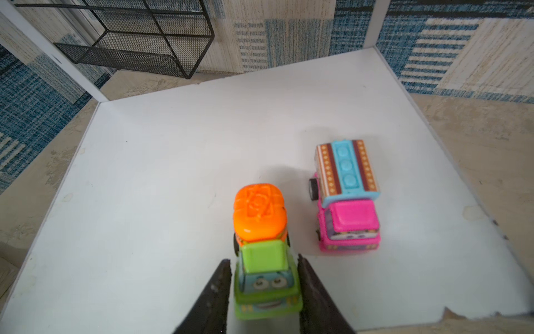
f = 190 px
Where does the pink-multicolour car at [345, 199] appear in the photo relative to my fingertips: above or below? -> above
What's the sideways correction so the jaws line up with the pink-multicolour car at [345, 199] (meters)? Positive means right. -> 0.039
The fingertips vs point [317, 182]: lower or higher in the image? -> lower
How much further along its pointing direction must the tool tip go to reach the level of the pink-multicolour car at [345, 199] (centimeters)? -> 1.0
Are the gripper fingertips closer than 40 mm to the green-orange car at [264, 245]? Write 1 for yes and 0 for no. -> 1
